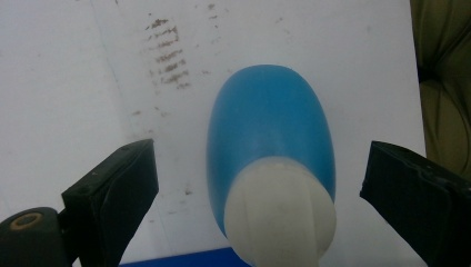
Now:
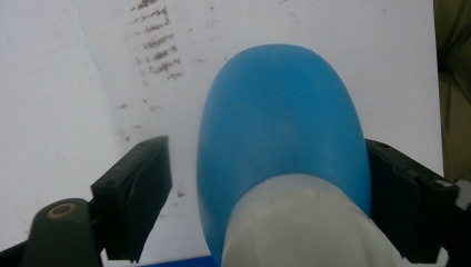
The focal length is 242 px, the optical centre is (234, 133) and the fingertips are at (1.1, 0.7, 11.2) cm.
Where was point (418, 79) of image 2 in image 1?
[400, 87]
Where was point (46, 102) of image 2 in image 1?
[68, 110]
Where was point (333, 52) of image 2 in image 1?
[324, 64]
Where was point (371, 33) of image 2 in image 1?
[357, 47]
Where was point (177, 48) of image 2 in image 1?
[185, 61]
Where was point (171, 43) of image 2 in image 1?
[180, 57]
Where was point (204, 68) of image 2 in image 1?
[210, 79]
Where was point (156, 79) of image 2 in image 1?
[166, 89]
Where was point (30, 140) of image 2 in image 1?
[54, 144]
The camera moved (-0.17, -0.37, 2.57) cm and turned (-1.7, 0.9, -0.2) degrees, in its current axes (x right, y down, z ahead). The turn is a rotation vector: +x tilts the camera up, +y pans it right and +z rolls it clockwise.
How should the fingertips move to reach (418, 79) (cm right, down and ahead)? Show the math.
In image 1: (400, 87)
Lens distortion: small
Without the rotation = (400, 87) rotated by (1.7, -0.9, 0.2) degrees = (396, 81)
Shift in x = 396 - 418 = -22 px
Pixels from centre = 396 - 234 = 162 px
Depth = (focal length × move right - pixels from centre × move ahead) / shift = (242 × (-0.17) - 162 × 2.57) / (-22) = (-41.14 - 416.34) / (-22) = -457.48 / (-22) = 20.8 cm
Right of the camera ≈ 16.0 cm
Down from the camera ≈ -4.7 cm
From the fingertips = (right, down, depth) - fingertips = (16.0, -4.7, 20.8) - (1.1, 0.7, 11.2) = (14.9, -5.4, 9.6) cm
Between the fingers? no
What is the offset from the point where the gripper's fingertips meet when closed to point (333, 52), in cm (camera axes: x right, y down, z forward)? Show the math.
In image 1: (324, 64)
Lens distortion: small
Without the rotation = (324, 64) rotated by (1.7, -0.9, 0.2) degrees = (321, 57)
Shift in x = 321 - 333 = -12 px
Pixels from centre = 321 - 234 = 87 px
Depth = (focal length × move right - pixels from centre × move ahead) / shift = (242 × (-0.17) - 87 × 2.57) / (-12) = (-41.14 - 223.59) / (-12) = -264.73 / (-12) = 22.1 cm
Right of the camera = (x - centre x) × depth / focal length = (333 - 234) × 22.1 / 242 = 9.0 cm
Down from the camera = (y - centre y) × depth / focal length = (52 - 133) × 22.1 / 242 = -7.4 cm
From the fingertips = (right, down, depth) - fingertips = (9.0, -7.4, 22.1) - (1.1, 0.7, 11.2) = (7.9, -8.1, 10.9) cm
Between the fingers? no
